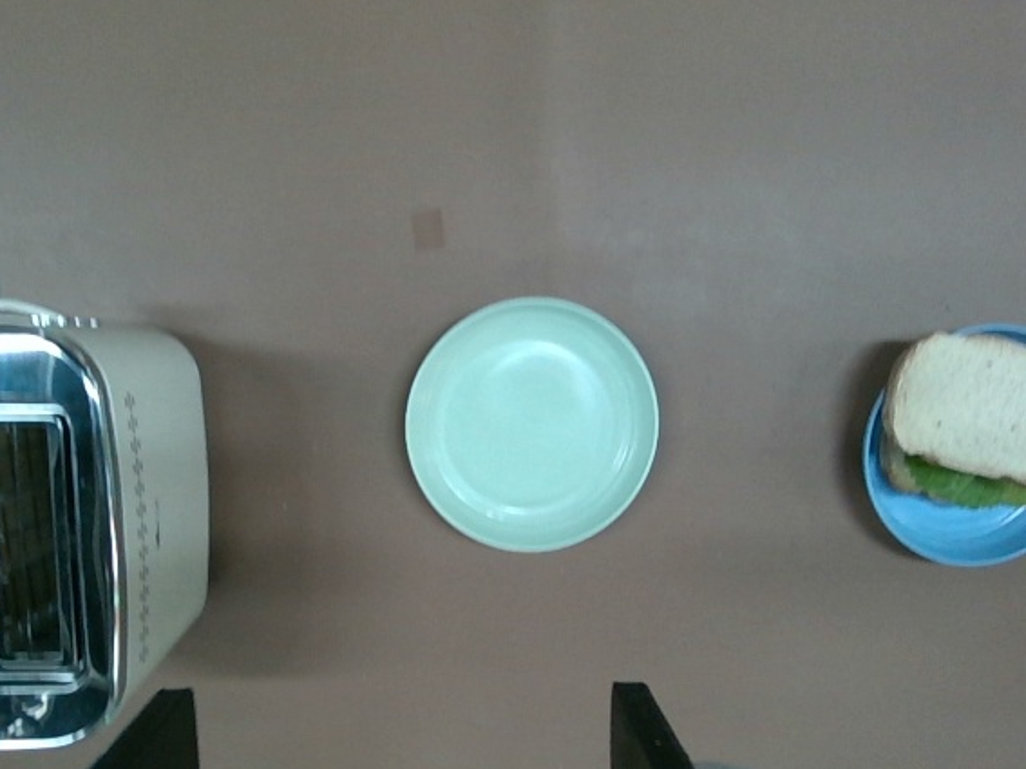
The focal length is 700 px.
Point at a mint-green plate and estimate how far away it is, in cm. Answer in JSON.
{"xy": [532, 415], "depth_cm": 56.7}
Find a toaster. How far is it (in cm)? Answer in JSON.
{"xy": [38, 536], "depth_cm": 41.7}
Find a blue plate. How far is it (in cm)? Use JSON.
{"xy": [943, 532], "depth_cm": 58.8}
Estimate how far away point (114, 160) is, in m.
0.536
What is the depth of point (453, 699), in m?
0.606
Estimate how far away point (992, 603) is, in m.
0.613
